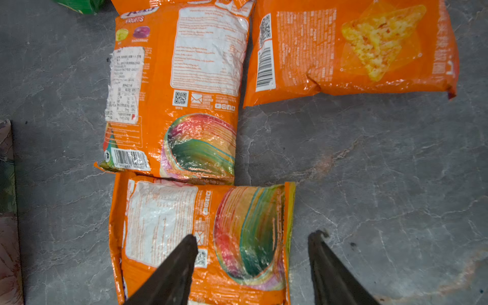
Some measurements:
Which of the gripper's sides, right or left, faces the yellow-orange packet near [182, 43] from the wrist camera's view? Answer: Left.
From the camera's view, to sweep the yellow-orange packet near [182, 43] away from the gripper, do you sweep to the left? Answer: Yes.
